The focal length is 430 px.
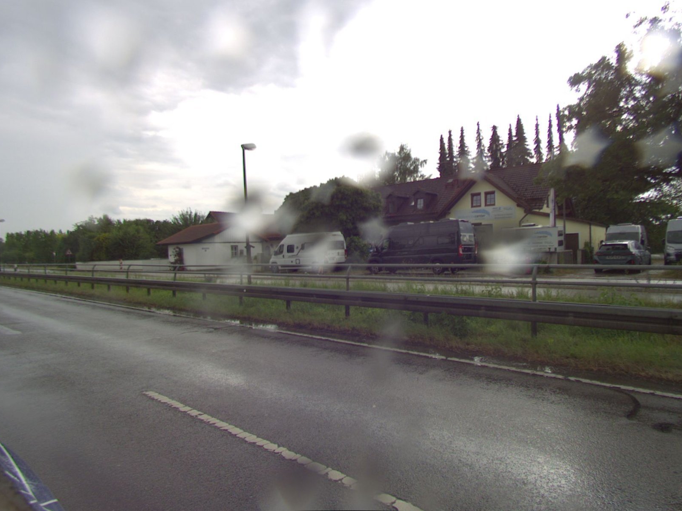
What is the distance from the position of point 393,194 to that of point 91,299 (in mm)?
27326

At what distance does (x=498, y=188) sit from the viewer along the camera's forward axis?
31.8 meters

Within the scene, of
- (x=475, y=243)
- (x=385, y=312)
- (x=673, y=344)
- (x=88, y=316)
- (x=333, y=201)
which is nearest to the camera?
(x=673, y=344)

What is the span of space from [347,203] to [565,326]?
24934mm

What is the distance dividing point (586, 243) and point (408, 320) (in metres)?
25.6

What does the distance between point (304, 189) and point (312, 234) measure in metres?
7.84

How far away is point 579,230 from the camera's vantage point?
28999 mm

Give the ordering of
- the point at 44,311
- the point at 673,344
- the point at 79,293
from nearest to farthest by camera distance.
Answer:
the point at 673,344, the point at 44,311, the point at 79,293

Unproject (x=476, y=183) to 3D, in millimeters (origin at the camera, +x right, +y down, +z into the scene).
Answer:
(10825, -5609, 33681)

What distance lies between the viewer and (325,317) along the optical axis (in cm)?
950

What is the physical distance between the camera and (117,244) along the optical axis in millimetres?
46966

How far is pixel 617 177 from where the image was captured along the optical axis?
1679 cm

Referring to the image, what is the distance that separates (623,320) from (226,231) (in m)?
40.3

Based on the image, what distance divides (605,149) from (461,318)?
13860 mm

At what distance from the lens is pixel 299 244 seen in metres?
28.1

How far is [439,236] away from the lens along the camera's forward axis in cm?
2185

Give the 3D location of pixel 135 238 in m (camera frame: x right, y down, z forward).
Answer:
(-22.74, -1.86, 47.65)

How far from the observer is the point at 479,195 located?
33.8 metres

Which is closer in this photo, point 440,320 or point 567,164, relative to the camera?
point 440,320

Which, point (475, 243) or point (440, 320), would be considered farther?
point (475, 243)

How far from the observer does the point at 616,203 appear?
41.0 meters

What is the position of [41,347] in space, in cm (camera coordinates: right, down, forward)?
(-508, 152, 735)

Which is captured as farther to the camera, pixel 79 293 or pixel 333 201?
pixel 333 201
